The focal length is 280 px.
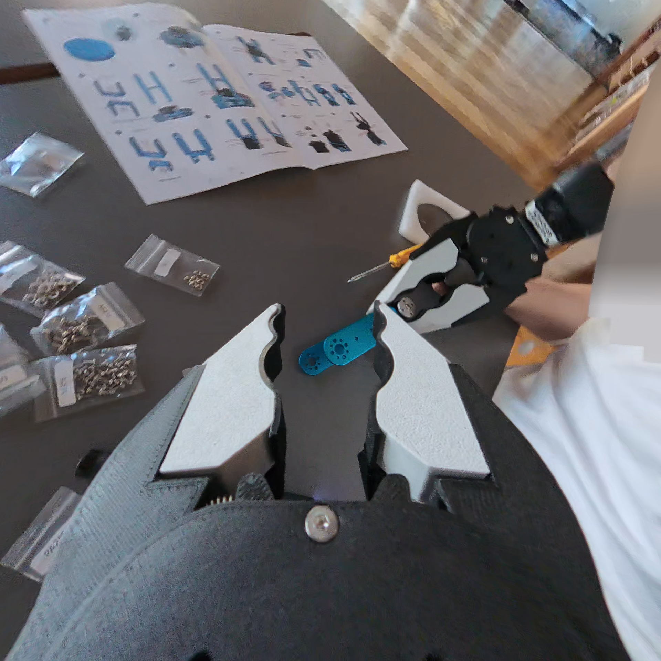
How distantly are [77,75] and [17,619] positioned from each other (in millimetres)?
463

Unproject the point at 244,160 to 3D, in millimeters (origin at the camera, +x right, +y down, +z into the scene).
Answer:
(-100, -197, 321)

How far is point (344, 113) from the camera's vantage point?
0.45 meters

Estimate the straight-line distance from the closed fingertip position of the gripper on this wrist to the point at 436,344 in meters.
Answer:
0.21

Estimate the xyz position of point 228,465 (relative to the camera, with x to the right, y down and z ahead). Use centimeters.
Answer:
(-2.3, 3.1, 6.4)

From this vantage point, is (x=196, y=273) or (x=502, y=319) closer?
(x=196, y=273)

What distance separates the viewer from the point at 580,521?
0.747 ft

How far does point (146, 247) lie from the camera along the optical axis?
24.8 cm

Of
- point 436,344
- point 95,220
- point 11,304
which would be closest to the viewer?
point 11,304

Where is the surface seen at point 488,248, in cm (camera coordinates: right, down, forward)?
(14.1, -7.4, 24.8)

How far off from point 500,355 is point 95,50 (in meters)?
0.60

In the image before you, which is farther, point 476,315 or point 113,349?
point 476,315

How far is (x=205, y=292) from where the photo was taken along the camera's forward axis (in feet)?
0.83

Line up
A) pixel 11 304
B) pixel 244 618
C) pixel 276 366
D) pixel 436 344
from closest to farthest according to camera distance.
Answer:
pixel 244 618, pixel 276 366, pixel 11 304, pixel 436 344

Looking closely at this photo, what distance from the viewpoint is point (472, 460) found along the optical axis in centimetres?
6.4

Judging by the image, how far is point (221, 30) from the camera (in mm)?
414

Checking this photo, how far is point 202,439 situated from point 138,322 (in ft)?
0.65

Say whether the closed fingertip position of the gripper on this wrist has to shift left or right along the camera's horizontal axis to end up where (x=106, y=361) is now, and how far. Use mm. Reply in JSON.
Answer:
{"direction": "left", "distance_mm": 163}

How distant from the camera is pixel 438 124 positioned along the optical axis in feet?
1.81

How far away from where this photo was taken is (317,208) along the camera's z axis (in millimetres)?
344

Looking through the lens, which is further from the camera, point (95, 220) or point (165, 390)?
point (95, 220)

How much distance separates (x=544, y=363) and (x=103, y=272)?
46.2 cm

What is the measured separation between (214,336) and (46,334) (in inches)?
4.31

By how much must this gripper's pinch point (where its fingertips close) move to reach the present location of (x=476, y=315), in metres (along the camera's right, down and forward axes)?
(0.134, 0.000, 0.100)

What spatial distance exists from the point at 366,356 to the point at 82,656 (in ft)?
0.85

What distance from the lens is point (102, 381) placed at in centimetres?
19.8

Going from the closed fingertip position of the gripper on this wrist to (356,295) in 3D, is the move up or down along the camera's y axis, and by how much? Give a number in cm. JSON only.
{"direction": "up", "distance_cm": 2.5}
